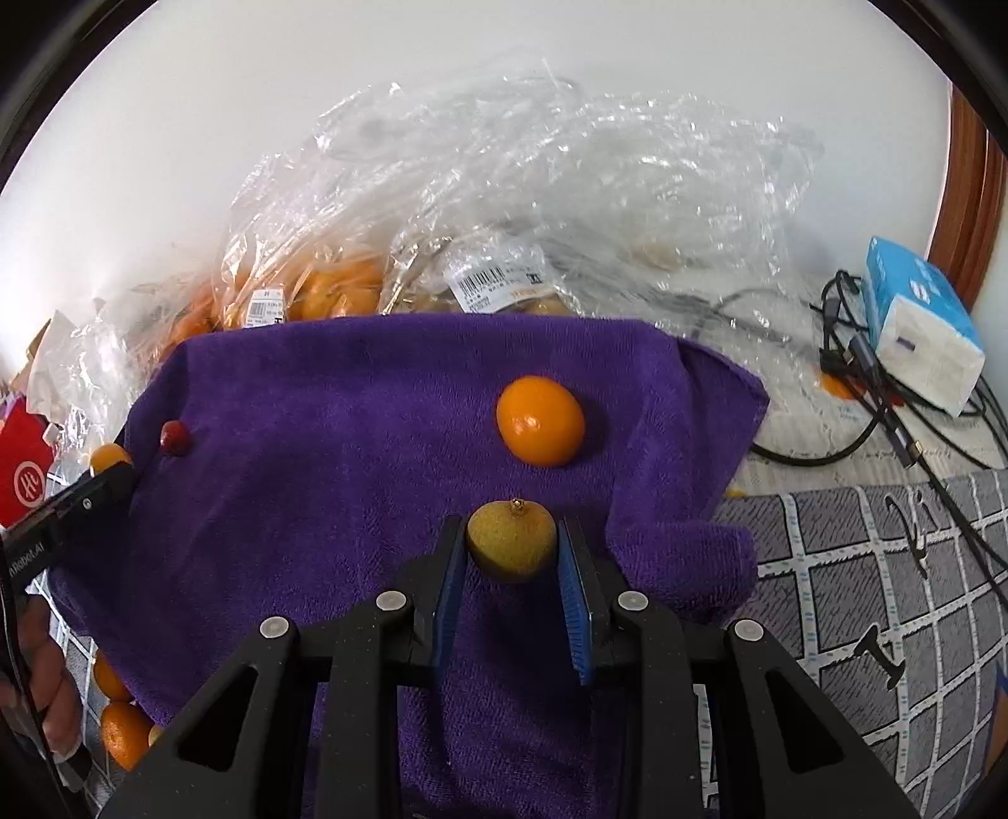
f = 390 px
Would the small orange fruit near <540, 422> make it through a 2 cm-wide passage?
no
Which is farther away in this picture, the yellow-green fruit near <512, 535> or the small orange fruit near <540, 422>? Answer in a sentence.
Looking at the yellow-green fruit near <512, 535> and the small orange fruit near <540, 422>, the one further back is the small orange fruit.
